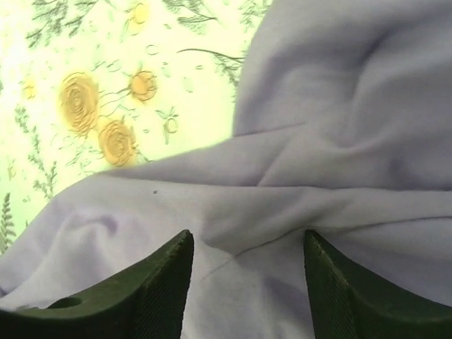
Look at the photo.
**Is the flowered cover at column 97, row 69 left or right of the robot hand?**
Hmm, left.

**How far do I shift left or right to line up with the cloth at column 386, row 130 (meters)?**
It comes to 0.05 meters to the right.

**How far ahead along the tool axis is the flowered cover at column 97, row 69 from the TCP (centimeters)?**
The flowered cover at column 97, row 69 is 11 centimeters ahead.

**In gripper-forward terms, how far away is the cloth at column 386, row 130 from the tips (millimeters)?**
About 16 millimeters.

